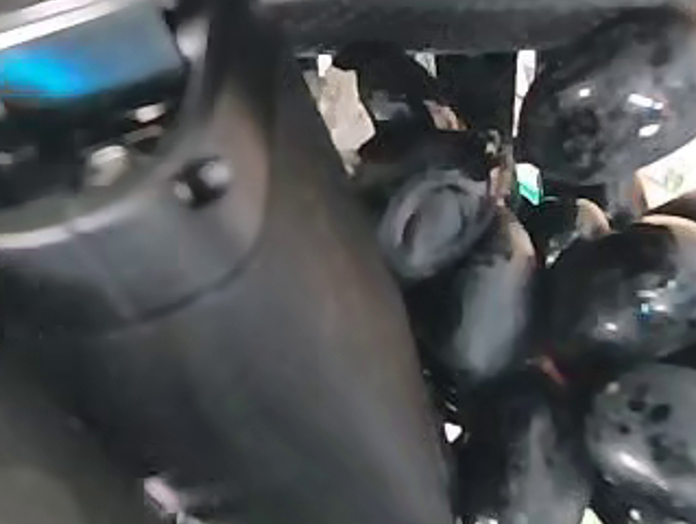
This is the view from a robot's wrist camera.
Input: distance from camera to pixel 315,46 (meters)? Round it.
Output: Maybe 0.07 meters.
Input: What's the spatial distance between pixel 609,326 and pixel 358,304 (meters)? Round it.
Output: Somewhere around 0.03 meters.
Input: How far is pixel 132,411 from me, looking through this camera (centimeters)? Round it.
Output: The camera is 7 centimeters from pixel 132,411.
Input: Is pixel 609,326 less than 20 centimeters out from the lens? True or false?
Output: True.
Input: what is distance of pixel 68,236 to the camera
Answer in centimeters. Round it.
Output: I'd say 5 centimeters.
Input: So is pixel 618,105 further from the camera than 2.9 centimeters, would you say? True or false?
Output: True.
